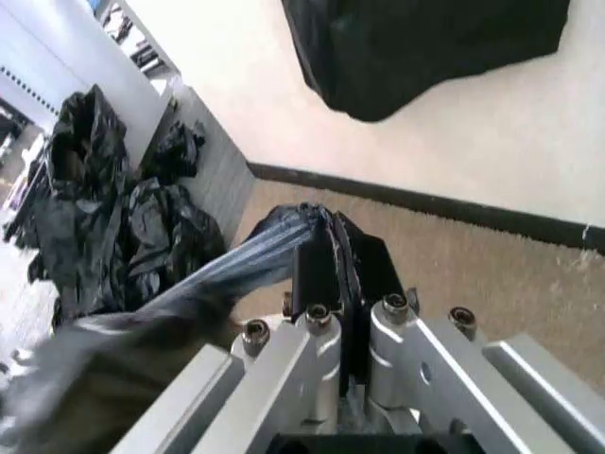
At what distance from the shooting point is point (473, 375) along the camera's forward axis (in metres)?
0.066

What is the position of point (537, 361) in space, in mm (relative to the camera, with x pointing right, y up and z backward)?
(56, -24, -71)

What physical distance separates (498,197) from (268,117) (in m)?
0.475

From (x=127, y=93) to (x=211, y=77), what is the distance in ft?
2.299

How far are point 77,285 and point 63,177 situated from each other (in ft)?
0.847

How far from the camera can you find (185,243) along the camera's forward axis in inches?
34.16

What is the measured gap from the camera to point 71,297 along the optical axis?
952mm

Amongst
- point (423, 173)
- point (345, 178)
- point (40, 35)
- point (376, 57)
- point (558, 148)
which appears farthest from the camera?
point (40, 35)

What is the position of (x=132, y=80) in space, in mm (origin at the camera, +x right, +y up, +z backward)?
(-654, 432, -1192)

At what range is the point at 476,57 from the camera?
0.312 meters

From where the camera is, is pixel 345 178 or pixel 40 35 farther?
pixel 40 35

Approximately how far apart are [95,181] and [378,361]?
3.588 feet

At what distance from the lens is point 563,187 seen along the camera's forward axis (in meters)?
0.447

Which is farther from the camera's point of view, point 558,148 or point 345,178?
point 345,178

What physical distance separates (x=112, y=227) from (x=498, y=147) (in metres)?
1.015

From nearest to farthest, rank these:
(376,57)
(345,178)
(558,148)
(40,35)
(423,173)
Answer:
(376,57), (558,148), (423,173), (345,178), (40,35)

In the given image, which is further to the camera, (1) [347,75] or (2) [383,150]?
(2) [383,150]

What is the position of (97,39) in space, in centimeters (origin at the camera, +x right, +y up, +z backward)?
(-72.1, 50.4, -108.3)

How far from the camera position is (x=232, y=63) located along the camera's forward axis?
24.07 inches

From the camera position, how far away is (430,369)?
7.7 cm

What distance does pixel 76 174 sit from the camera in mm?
973

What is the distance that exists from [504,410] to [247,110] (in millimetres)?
720

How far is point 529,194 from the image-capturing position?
48.9cm
